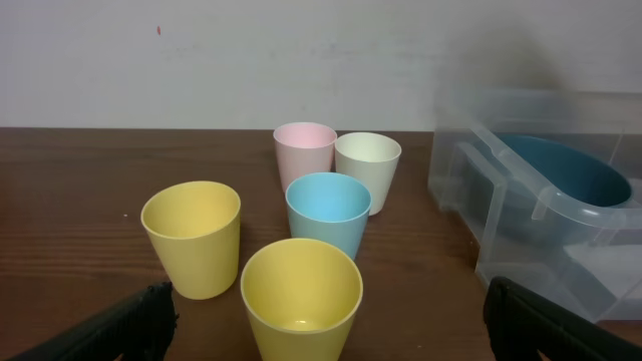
hmm, the container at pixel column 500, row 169... left of my hand or right?
right
Is the gripper going to be short of the blue cup at pixel column 328, row 200 even after moving 10 inches in the direction it points?
no
How far is the yellow cup at pixel column 191, row 216 from where the picture was taken?
about 11.5 inches
does the gripper need to shift right to line up with the yellow cup at pixel column 191, row 216
no
How far should the hand move laterally to line up with the blue cup at pixel column 328, row 200?
right by 0.2 inches
how much further does the gripper need to advance to be level with the container
about 7.9 inches
